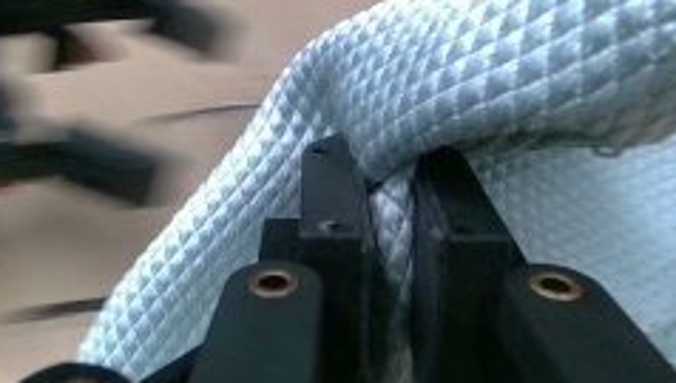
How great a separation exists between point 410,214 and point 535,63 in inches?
1.09

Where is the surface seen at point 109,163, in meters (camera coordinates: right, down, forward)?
(-0.073, -0.009, 0.195)

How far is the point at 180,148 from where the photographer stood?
36.1 centimetres

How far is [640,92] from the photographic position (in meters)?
0.074

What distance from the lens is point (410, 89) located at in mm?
87

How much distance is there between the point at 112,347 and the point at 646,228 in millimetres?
109

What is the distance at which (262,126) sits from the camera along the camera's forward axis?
4.43 inches

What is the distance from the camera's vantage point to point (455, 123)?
0.274ft

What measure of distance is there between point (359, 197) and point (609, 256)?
0.192 feet

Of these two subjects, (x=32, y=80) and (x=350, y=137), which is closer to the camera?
(x=350, y=137)

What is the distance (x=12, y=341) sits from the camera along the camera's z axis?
279 millimetres

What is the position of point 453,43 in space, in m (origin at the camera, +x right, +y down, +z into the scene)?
(0.015, -0.020, 0.082)

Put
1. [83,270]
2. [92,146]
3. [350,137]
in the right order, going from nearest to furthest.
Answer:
[350,137], [92,146], [83,270]

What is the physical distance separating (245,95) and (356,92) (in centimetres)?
30.9

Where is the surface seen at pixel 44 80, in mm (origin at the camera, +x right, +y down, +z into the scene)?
(-202, -76, 411)

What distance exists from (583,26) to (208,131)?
12.46 inches

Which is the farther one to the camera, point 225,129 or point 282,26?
point 282,26

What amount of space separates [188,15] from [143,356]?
17.3 cm

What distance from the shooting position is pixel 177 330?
4.79 inches

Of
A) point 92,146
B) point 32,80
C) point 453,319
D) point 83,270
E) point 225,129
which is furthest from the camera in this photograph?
point 32,80

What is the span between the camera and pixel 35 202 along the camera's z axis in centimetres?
33.6

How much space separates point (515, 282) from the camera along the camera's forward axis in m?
0.071

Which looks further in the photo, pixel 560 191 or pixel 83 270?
pixel 83 270
